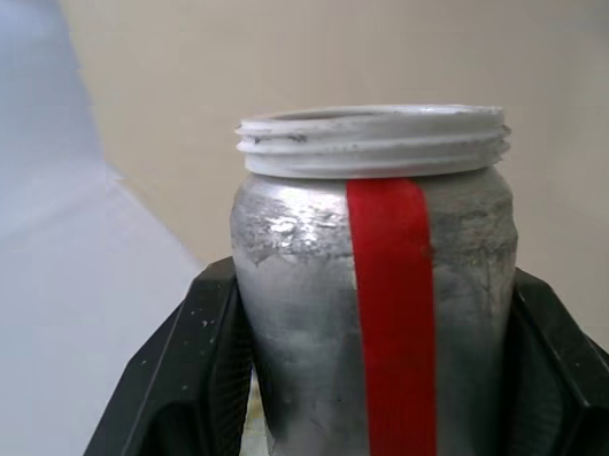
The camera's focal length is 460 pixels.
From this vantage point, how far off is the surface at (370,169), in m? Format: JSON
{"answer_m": 0.061}
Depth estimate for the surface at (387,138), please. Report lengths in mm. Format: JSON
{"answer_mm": 60}
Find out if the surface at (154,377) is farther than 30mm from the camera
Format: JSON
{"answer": true}
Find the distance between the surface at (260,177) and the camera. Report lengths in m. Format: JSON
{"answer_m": 0.071}
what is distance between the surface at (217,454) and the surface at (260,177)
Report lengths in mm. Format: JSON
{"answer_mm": 42}
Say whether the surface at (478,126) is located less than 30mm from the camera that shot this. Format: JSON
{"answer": false}
